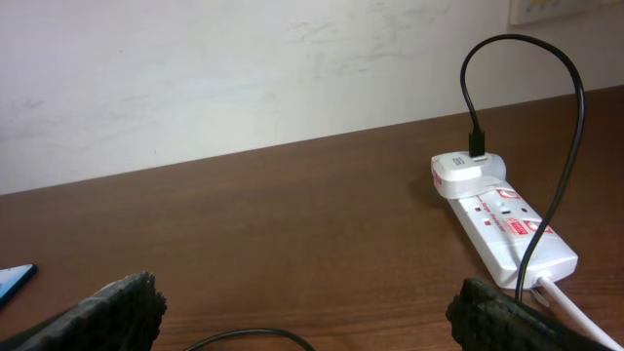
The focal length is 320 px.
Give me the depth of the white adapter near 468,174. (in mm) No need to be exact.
Approx. 331 mm.
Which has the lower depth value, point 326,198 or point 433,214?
Point 433,214.
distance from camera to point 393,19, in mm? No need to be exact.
Approx. 528 mm.
